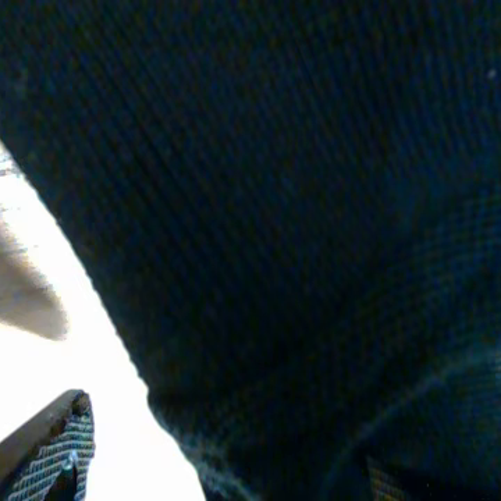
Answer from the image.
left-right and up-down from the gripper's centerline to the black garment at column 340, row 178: 21mm to the right, then 52mm up.
